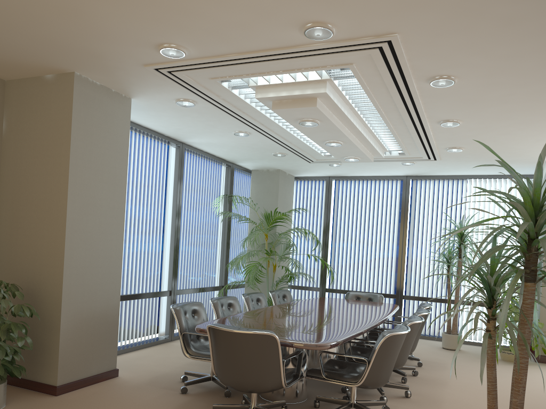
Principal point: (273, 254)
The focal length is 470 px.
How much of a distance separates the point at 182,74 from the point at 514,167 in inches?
225

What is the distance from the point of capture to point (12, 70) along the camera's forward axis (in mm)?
4458

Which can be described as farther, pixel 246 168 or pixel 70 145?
pixel 246 168

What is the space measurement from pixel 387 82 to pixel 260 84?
117 centimetres

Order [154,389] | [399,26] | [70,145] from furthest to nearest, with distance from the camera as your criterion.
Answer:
[154,389] > [70,145] > [399,26]

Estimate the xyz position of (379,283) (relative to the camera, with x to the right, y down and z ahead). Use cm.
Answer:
(208, 56, 917)

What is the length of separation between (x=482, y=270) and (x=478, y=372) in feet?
16.0

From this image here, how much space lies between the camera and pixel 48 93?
452 centimetres

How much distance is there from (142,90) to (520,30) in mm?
3425

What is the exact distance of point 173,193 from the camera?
23.4 ft

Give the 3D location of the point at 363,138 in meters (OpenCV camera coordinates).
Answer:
(1.13, -1.44, 5.83)

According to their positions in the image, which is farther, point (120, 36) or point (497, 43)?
point (120, 36)

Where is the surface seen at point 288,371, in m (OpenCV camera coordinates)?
(0.14, 1.03, 4.12)

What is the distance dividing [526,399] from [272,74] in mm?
4376

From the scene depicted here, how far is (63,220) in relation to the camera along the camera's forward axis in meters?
4.42

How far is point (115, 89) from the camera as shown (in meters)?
4.83

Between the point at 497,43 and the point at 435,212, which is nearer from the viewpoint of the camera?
the point at 497,43

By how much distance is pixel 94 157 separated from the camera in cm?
468

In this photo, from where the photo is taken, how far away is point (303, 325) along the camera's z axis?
4.72m

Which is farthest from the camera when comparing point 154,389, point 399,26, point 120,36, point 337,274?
point 337,274

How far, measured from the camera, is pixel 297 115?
473 centimetres

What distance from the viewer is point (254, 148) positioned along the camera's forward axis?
23.8 feet

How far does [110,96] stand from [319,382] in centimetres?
384
